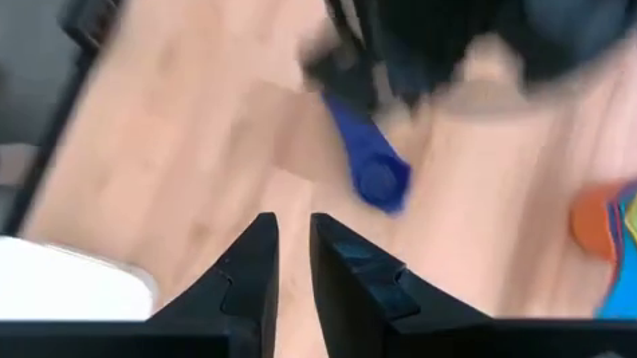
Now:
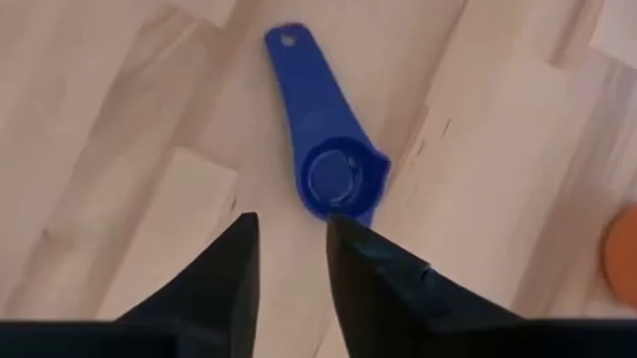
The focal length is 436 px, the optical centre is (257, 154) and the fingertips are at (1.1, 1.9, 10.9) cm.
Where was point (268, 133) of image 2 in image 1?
[333, 154]
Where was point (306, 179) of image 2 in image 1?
[360, 182]
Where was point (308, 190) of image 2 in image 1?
[361, 188]
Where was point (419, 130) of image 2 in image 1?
[429, 146]
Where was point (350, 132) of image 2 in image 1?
[384, 150]
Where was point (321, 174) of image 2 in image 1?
[368, 178]
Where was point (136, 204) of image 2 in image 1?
[250, 205]
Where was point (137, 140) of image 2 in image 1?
[247, 164]
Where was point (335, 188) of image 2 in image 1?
[378, 186]
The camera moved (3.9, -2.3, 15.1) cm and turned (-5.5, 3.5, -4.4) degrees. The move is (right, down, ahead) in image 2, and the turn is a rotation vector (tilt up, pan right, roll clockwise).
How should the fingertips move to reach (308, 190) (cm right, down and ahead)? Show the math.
Match in image 1: (361, 188)
Lens distortion: small
Corrected for the turn = (361, 188) rotated by (5.5, -3.5, 4.4) degrees = (332, 153)
Disparity in y = 153 − 190 = -37 px
Pixels from centre = 153 − 154 = -1 px
Depth = (focal length × move down − pixels from centre × move ahead) / disparity = (436 × (-2.3) − (-1) × 15.1) / (-37) = (-1002.8 − (-15.1)) / (-37) = -987.7 / (-37) = 26.7 cm
Right of the camera = (x − centre x) × depth / focal length = (308 − 257) × 26.7 / 436 = 3.1 cm
Down from the camera = (y − centre y) × depth / focal length = (190 − 154) × 26.7 / 436 = 2.2 cm
From the fingertips = (right, down, depth) − fingertips = (3.1, 2.2, 26.7) − (1.1, 1.9, 10.9) = (2.0, 0.3, 15.8) cm
Between the fingers? no
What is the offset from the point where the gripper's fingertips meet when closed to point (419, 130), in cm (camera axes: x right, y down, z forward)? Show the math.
Match in image 1: (429, 146)
Lens distortion: small, but the parallax is too slight for a reliable depth
Depth by eye ≈ 28.6 cm
Right of the camera = (x − centre x) × depth / focal length = (419 − 257) × 28.6 / 436 = 10.6 cm
Down from the camera = (y − centre y) × depth / focal length = (130 − 154) × 28.6 / 436 = -1.6 cm
From the fingertips = (right, down, depth) − fingertips = (10.6, -1.6, 28.6) − (1.1, 1.9, 10.9) = (9.5, -3.5, 17.7) cm
Between the fingers? no
